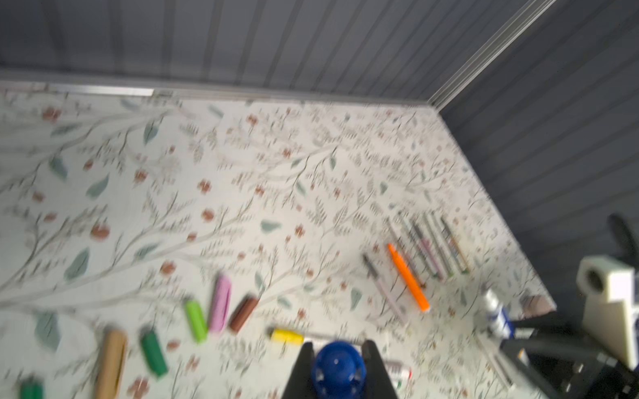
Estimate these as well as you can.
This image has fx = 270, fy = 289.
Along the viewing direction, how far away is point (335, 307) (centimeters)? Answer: 38.5 centimeters
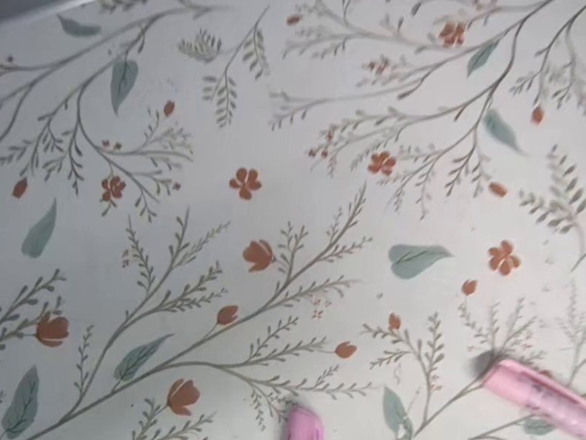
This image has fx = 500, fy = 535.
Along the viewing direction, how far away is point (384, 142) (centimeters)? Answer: 27.9 centimeters
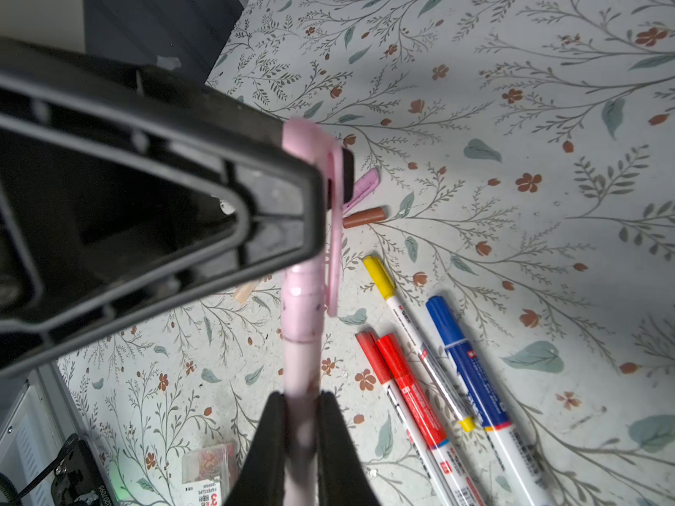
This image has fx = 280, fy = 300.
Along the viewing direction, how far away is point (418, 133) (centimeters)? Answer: 29.4 centimeters
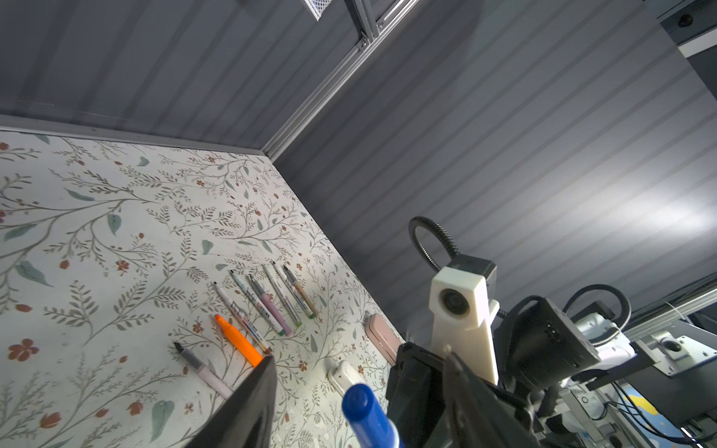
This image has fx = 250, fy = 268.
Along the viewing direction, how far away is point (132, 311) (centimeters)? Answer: 28.8 centimeters
